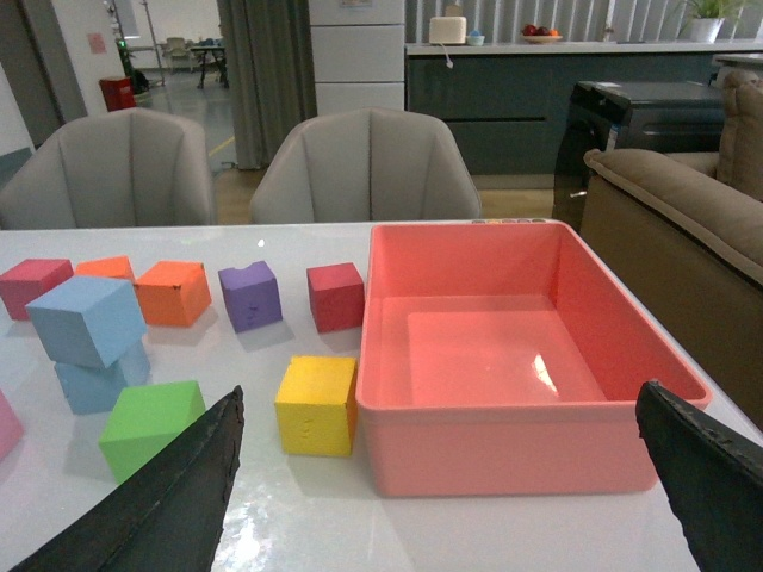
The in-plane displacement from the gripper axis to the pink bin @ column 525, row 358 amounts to 0.15 m right and 0.25 m down.
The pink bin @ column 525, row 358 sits 0.45 m from the gripper's fingertips.
